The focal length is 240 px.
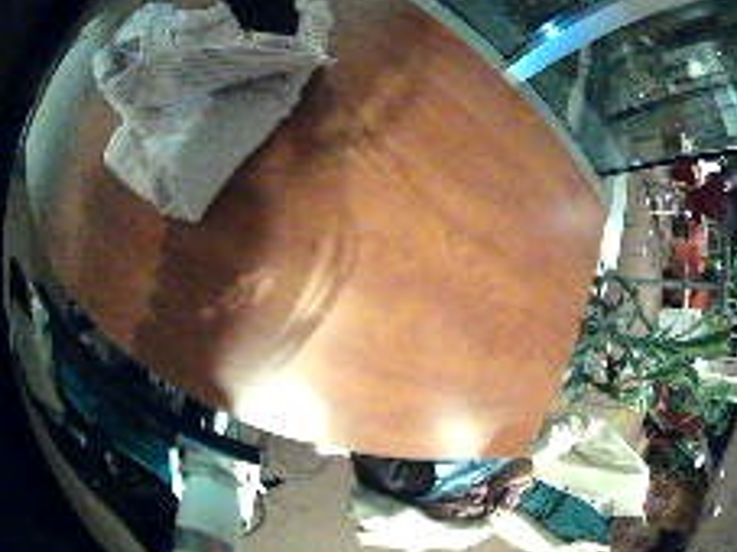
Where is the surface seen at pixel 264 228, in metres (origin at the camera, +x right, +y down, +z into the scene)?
(-0.108, -0.046, 0.248)

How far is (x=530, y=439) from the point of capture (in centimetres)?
36.6

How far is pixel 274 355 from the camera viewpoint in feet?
0.847

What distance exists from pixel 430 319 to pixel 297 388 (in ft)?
0.575

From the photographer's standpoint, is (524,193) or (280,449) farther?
(280,449)

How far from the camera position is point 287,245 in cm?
25.5

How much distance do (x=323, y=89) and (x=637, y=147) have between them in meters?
1.182

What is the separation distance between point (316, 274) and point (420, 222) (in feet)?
0.438

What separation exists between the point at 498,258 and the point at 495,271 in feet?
0.066

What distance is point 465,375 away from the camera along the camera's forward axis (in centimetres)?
31.5

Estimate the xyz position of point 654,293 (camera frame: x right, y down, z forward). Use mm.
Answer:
(4175, 365, 1993)

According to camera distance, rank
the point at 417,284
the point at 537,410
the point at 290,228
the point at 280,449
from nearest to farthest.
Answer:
the point at 290,228, the point at 417,284, the point at 537,410, the point at 280,449

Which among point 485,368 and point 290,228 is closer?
point 290,228

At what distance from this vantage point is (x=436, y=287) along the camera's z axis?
296 millimetres

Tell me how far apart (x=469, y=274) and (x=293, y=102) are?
0.293m

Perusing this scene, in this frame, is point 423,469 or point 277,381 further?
point 423,469

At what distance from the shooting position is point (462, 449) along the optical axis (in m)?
0.325

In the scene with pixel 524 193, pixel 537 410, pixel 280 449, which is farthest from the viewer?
pixel 280 449

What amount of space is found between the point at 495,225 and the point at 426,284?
13.7 centimetres

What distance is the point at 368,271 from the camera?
275 mm

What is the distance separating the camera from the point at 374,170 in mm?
268

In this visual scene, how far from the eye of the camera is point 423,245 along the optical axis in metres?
0.288

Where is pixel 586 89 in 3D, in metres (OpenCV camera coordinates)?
(0.733, -0.696, 0.488)
